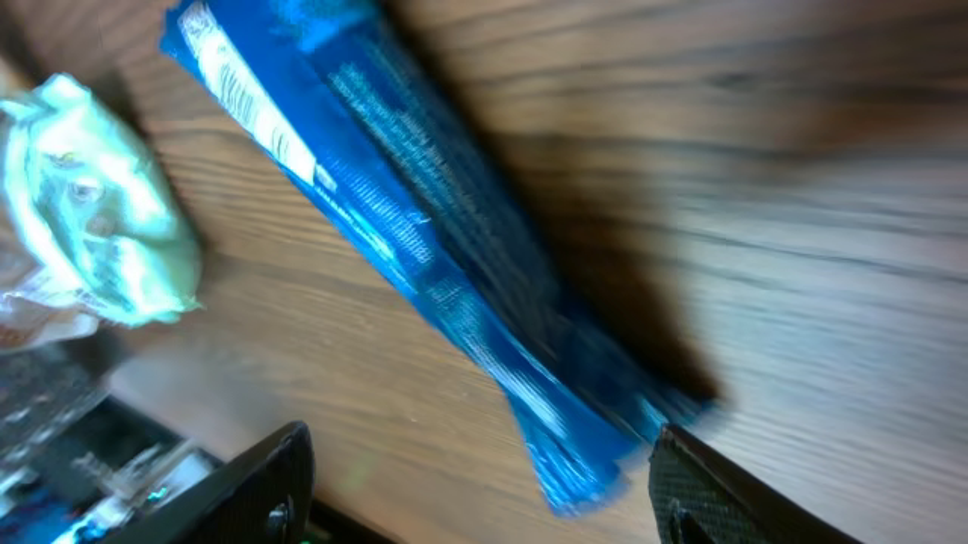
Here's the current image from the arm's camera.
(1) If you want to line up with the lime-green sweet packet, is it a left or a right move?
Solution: left
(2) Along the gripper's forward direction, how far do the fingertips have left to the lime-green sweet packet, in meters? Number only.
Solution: 0.137
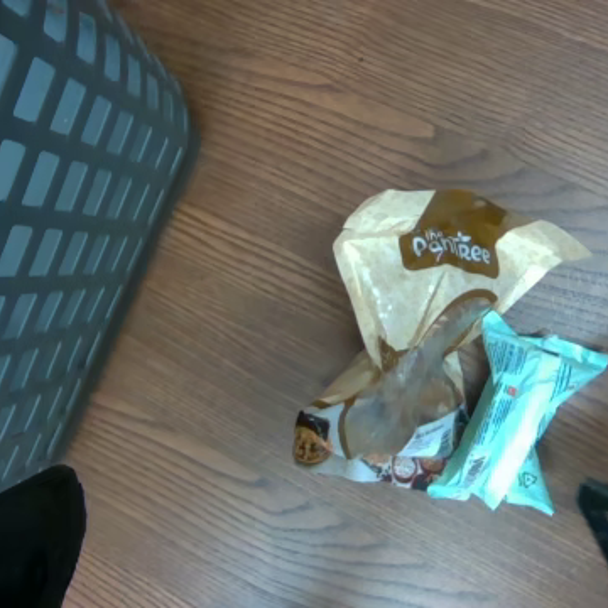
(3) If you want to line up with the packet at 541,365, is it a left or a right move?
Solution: right
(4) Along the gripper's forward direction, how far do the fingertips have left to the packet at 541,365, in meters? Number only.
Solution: 0.223
